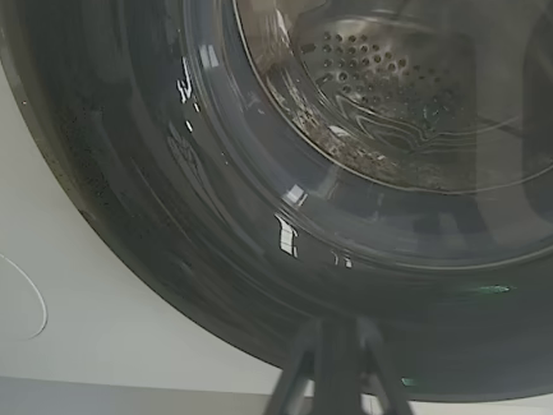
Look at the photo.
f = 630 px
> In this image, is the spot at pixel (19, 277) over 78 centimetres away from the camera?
no
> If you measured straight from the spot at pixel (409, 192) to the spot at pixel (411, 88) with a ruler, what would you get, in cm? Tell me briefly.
About 6.8 centimetres, straight-line.
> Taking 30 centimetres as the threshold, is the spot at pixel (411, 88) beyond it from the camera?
yes
